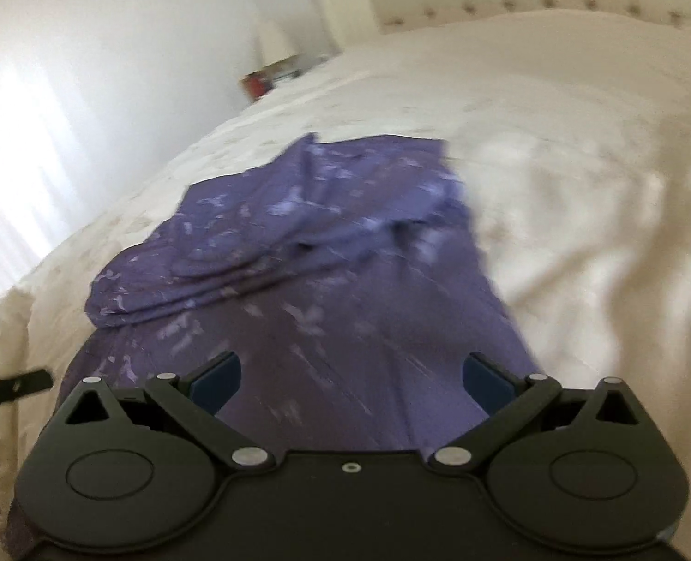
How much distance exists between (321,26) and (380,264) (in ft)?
5.291

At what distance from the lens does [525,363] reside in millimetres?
173

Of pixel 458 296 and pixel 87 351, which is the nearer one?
pixel 458 296

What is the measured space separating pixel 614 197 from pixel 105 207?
5.413ft

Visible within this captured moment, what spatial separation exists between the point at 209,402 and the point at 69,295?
62.0cm

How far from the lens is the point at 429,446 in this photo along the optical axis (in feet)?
0.532

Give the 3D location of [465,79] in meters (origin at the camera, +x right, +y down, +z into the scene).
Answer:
(0.238, -0.406, 0.580)

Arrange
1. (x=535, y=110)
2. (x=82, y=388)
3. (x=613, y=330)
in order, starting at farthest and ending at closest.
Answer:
(x=535, y=110)
(x=613, y=330)
(x=82, y=388)

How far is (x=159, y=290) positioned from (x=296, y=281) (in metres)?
0.172

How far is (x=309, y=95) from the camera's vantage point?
87.9 cm

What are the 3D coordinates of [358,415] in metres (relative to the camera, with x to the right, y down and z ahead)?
(0.007, 0.078, 0.188)

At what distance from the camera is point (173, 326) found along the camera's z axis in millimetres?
286

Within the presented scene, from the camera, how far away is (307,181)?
1.288 feet

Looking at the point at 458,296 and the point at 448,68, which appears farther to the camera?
the point at 448,68

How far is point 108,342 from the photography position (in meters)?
0.304

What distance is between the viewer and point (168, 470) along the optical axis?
49 mm

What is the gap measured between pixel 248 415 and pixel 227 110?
5.648 ft

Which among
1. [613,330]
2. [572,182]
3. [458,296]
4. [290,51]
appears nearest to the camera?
[613,330]

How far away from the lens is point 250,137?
29.00 inches

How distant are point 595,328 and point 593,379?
0.119 ft

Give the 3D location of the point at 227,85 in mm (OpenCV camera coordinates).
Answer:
(-607, -992, 1488)

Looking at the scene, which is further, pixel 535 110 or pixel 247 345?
pixel 535 110

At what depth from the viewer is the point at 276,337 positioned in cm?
25.1
